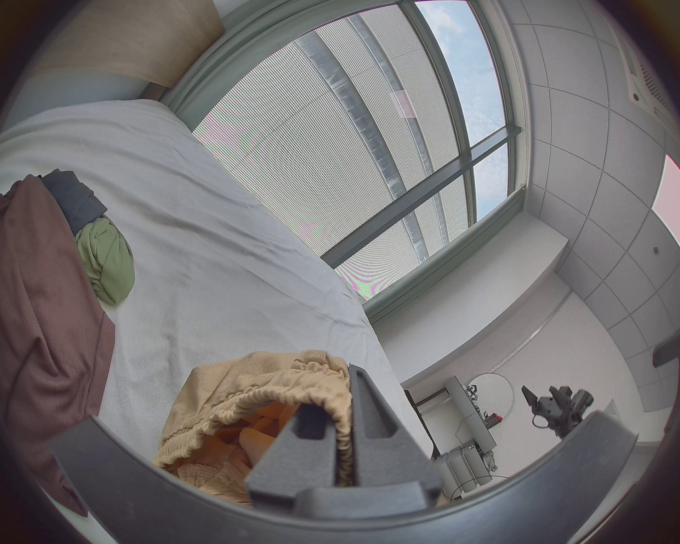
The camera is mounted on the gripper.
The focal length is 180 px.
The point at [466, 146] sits 1241mm from the camera.
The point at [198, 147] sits 619mm from the camera.
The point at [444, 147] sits 1275mm from the camera.
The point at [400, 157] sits 1239mm from the camera.
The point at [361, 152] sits 1135mm from the camera.
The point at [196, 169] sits 520mm from the camera.
